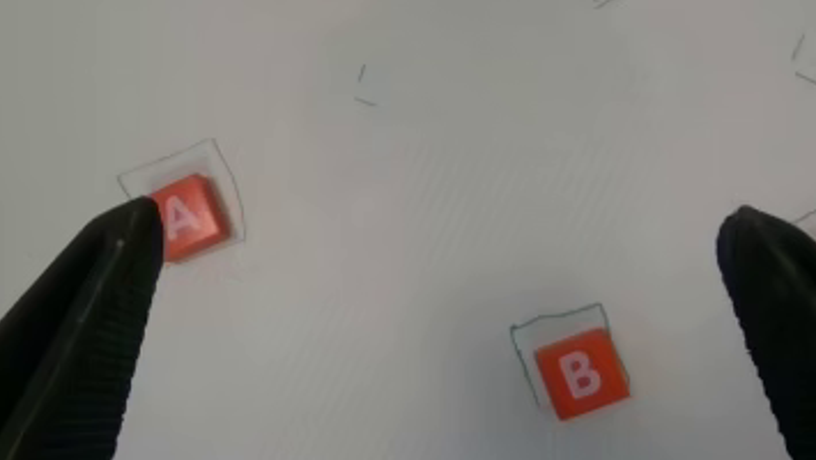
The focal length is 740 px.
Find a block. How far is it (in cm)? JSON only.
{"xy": [582, 371], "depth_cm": 29.7}
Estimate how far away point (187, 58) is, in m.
0.341
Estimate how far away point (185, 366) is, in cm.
33.1
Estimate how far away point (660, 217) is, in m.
0.311
